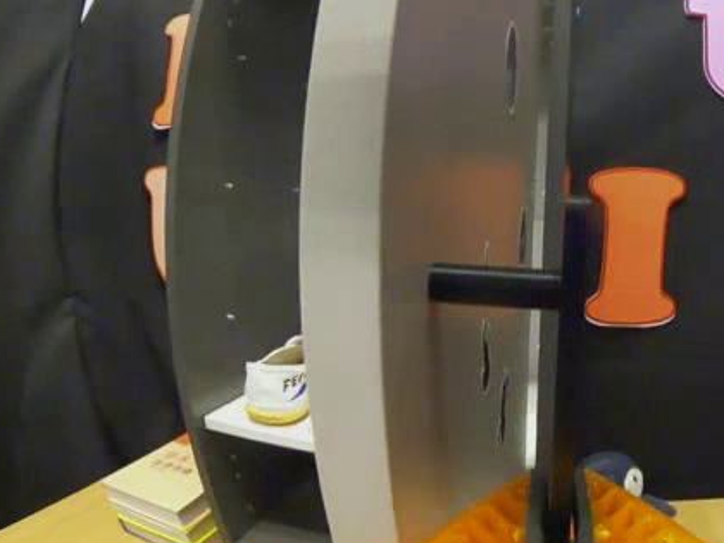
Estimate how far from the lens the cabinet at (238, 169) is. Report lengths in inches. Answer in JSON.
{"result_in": 24.5}
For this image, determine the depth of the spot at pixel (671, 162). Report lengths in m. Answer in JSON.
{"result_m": 0.752}
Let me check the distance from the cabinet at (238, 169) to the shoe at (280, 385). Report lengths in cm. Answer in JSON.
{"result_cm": 26.9}
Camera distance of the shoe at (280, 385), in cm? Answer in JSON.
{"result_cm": 54.5}
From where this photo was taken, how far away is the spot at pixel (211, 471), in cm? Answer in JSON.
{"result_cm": 57.3}
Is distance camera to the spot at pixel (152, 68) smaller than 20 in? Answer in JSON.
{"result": false}
